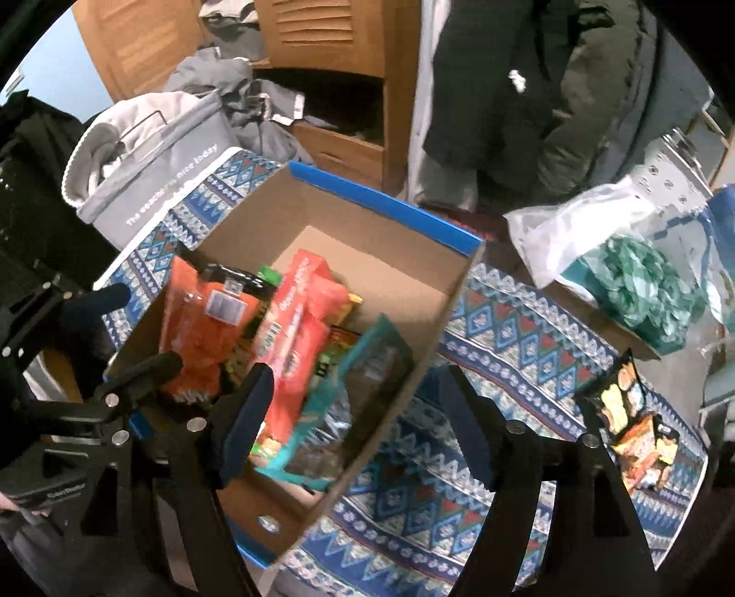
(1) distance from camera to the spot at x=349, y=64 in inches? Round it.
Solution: 19
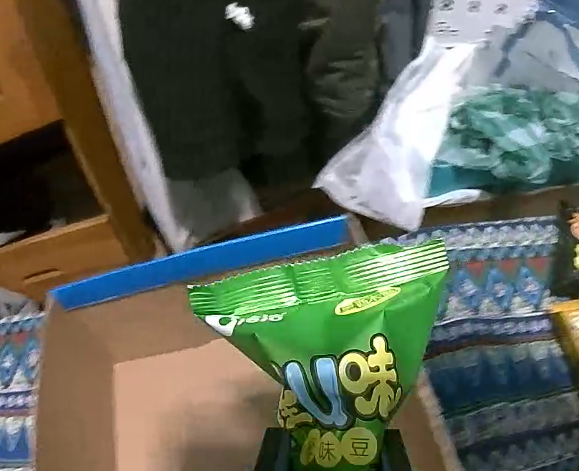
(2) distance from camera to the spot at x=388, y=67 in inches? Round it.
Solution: 20
